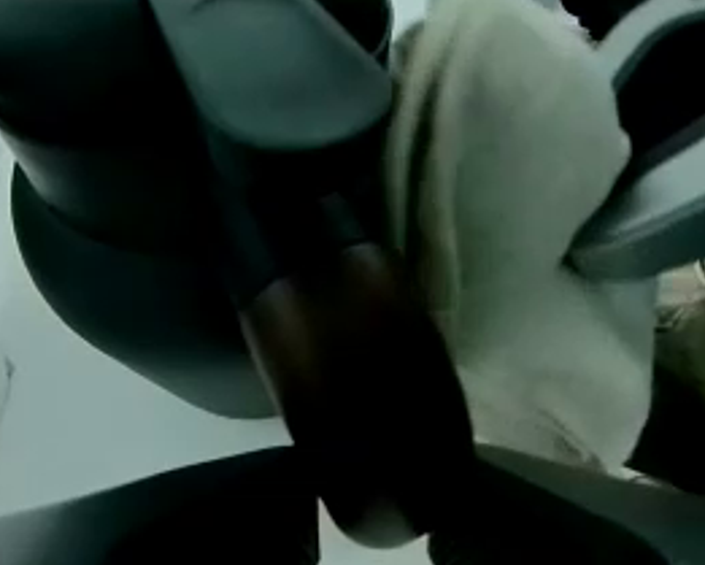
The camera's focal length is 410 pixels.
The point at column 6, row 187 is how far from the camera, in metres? 0.283 m
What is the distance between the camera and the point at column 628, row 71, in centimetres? 10.7 cm
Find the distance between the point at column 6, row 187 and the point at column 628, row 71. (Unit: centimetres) 42.6 cm
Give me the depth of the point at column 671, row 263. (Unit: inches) 3.6 in
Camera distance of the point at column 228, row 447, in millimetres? 218 mm
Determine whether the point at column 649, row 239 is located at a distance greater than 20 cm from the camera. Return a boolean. False
